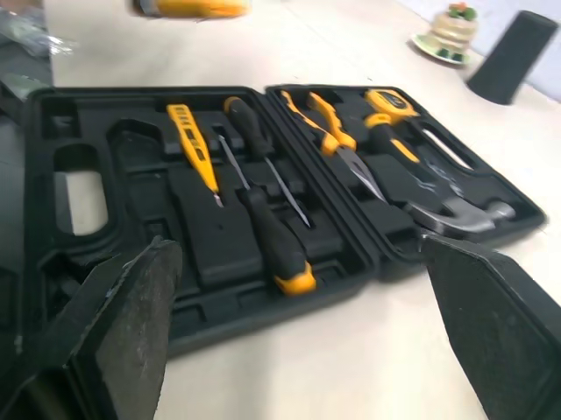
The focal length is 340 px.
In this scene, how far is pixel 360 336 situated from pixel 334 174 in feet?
0.39

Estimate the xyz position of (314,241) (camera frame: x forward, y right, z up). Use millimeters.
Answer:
(229, 21, -20)

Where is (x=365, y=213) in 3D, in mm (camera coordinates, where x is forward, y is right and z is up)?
(244, 58, -2)

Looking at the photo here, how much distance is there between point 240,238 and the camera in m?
0.22

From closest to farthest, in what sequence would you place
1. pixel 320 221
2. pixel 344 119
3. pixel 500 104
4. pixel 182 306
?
pixel 182 306 < pixel 320 221 < pixel 344 119 < pixel 500 104

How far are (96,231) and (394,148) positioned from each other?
252mm

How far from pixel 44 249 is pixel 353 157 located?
231mm

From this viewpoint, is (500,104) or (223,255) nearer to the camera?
(223,255)

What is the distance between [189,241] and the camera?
209 millimetres

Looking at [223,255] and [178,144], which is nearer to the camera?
[223,255]

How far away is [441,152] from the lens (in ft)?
1.10

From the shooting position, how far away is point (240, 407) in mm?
166

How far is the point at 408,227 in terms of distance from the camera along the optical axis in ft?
0.83

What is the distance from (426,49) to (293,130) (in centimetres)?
45.9

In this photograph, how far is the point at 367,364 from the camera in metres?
0.20

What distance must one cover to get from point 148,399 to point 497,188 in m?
0.34

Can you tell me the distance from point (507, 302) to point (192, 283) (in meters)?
0.16

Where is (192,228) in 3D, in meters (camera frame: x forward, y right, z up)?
(0.212, -0.055, -0.011)

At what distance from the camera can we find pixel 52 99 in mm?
264

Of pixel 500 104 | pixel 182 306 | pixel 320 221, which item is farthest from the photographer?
pixel 500 104

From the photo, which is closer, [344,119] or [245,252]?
[245,252]

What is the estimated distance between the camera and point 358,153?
0.33m

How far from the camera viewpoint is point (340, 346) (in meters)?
0.20
